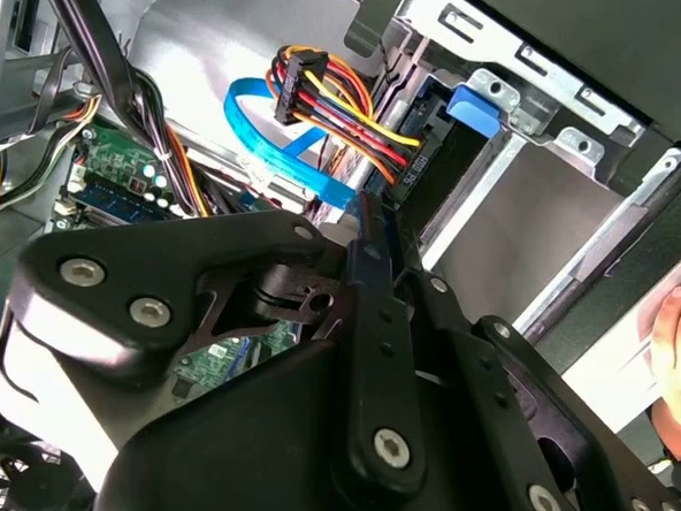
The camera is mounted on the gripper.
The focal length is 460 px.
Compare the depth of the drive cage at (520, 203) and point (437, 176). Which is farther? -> The drive cage at (520, 203) sits farther back.
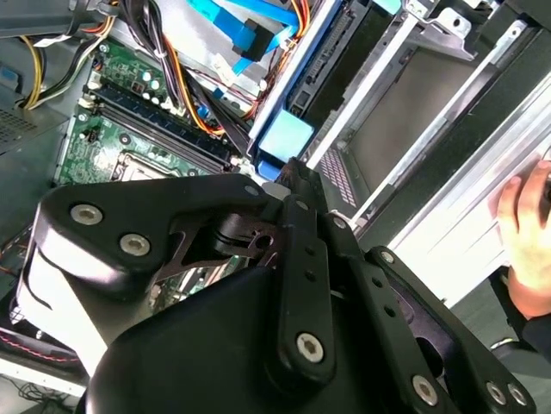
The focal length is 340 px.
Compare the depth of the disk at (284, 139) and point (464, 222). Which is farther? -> Point (464, 222) sits farther back.
